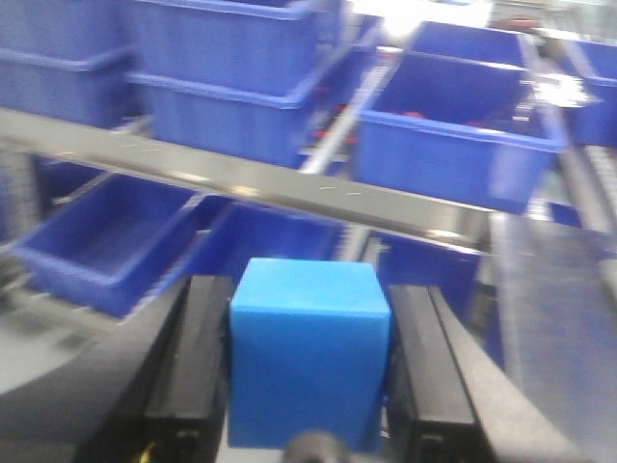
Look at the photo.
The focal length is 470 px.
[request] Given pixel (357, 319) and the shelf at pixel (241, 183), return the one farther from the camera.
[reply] shelf at pixel (241, 183)
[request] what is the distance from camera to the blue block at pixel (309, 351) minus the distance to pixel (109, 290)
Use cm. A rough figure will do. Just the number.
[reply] -118
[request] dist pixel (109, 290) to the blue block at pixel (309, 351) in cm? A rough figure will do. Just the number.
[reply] 130
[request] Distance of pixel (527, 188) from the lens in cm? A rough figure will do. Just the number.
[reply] 84
